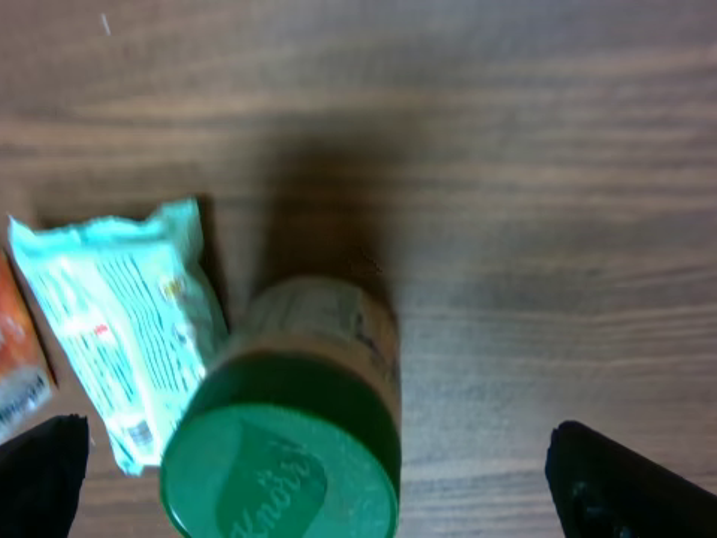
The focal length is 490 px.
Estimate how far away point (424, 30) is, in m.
0.15
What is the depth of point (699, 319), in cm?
17.6
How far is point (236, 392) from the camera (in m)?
0.12
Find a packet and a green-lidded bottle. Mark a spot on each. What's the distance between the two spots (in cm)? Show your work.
Packet: at (112, 274), depth ≈ 17.4 cm
Green-lidded bottle: at (283, 458), depth ≈ 11.8 cm
Offset in the image plane ≈ 7.9 cm
Depth offset = 17.4 − 11.8 = 5.6 cm
Straight-line distance = √(offset in the image plane² + depth offset²) = √(7.9² + 5.6²) = 9.7 cm
